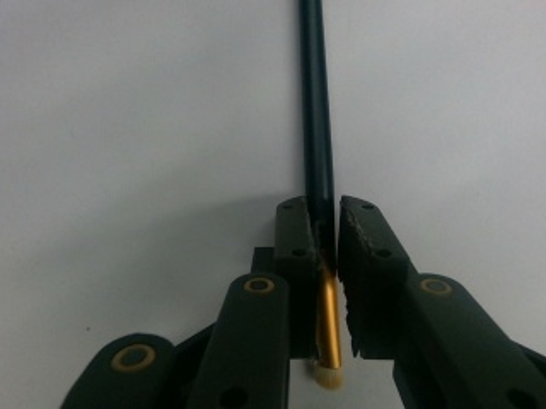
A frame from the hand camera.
From this vantage point, how far off is the surface at <328, 220> in millimeters? A rough figure will do. Digits only. Answer: 95
Estimate how far from the lens the pencil near <318, 103> is. Measure in millimeters. A rough figure will do. Digits only. Don't guess: give 'N/A' if it isn't shown. Answer: 108
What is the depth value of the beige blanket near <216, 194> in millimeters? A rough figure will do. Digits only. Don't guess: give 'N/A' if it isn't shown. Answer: N/A
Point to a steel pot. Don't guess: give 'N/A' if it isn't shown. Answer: N/A
